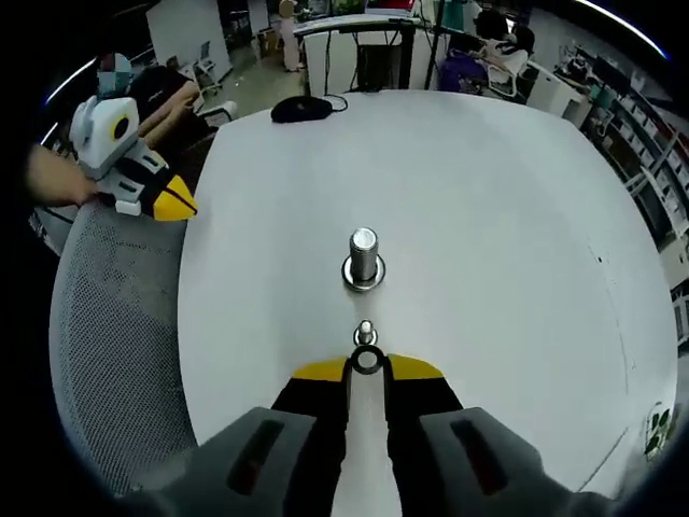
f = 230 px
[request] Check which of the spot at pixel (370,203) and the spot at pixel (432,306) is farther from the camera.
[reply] the spot at pixel (370,203)
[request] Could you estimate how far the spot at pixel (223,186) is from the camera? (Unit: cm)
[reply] 27.5 centimeters
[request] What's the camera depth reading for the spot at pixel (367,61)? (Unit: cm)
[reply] 134.5 centimeters
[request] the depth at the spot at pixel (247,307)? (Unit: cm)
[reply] 19.8 centimeters
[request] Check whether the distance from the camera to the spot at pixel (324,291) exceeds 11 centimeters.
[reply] yes
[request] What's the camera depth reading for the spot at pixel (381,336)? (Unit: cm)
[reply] 18.6 centimeters
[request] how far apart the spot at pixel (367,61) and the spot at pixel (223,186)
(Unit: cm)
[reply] 184.3 centimeters
